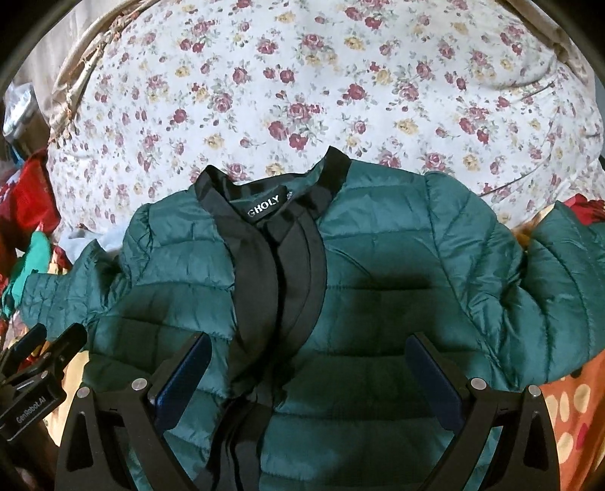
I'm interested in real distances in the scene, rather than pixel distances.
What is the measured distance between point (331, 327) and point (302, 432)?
0.082 metres

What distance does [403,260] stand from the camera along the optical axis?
0.598 ft

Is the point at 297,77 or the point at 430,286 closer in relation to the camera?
the point at 430,286

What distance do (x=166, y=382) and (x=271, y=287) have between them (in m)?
0.122

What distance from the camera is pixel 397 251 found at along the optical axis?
186mm

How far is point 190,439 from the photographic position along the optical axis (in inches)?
4.97

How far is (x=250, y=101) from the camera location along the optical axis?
0.799 feet

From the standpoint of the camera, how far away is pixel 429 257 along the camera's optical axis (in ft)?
0.578

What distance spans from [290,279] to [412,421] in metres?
0.146

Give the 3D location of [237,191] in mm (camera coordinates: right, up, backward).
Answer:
(-74, 83, -238)

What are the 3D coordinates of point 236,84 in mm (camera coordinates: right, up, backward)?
(-93, 249, -235)

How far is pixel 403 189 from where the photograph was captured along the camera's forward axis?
0.200m

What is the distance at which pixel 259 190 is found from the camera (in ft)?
0.798

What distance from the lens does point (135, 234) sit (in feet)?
0.831

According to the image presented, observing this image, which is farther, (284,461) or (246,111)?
(246,111)

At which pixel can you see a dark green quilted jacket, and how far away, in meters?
(378, 272), 0.184 meters

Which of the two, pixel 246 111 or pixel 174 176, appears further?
pixel 174 176

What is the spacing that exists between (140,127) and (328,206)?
363 mm
